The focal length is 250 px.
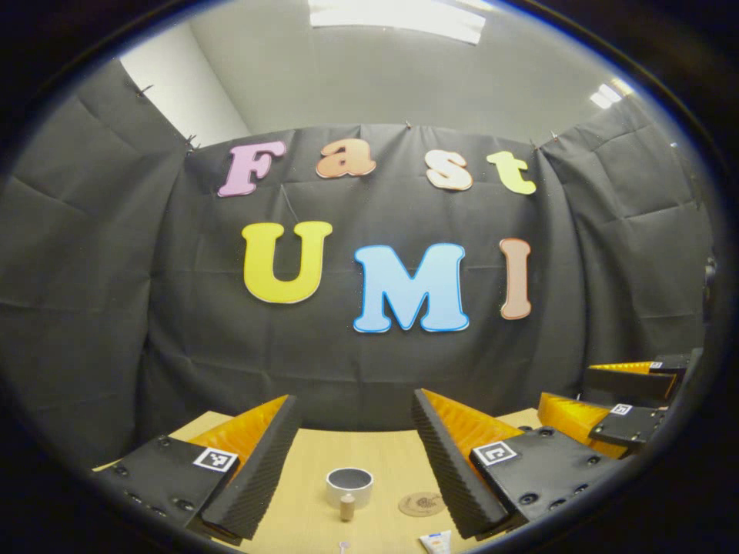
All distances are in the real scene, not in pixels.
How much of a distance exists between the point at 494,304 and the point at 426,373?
1.082 feet

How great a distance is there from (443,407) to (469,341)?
2.202 ft

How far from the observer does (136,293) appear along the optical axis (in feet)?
1.964

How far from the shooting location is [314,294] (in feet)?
2.298

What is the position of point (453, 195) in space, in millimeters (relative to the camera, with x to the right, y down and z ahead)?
(293, -316, 772)

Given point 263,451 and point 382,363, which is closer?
point 263,451

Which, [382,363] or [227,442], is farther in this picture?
[382,363]

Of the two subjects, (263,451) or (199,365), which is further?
(199,365)

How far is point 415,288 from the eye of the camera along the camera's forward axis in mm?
703

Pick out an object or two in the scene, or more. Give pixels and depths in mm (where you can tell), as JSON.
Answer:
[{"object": "round brown coaster", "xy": [422, 504]}, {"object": "short tan stub", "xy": [347, 506]}, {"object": "wooden desktop", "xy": [383, 454], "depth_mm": 501}]

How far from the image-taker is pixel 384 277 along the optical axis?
2.308ft

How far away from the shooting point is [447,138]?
83.2 cm

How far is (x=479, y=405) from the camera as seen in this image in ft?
2.228

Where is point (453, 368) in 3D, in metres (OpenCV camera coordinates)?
(0.265, 0.316, 0.686)

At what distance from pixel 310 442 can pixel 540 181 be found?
129.2cm

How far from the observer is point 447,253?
2.379 ft

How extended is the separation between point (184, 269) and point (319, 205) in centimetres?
53.9

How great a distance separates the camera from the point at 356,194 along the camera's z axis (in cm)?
76.1
